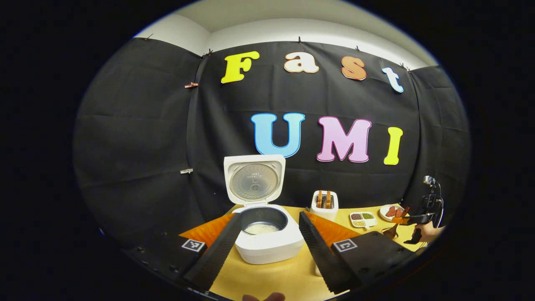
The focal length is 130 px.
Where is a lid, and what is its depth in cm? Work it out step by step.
Position in the image: (255, 170)
Edge pixels: (225, 181), (283, 178)
Apparent size = sqrt((283 - 225)**2 + (181 - 178)**2) = 58 px
True size ~ 23.7 cm
Distance from the camera = focal length * true size / apparent size = 130 * 23.7 / 58 = 53.1 cm
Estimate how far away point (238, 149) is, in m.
0.868
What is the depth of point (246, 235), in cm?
35.1
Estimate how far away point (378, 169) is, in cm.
66.5
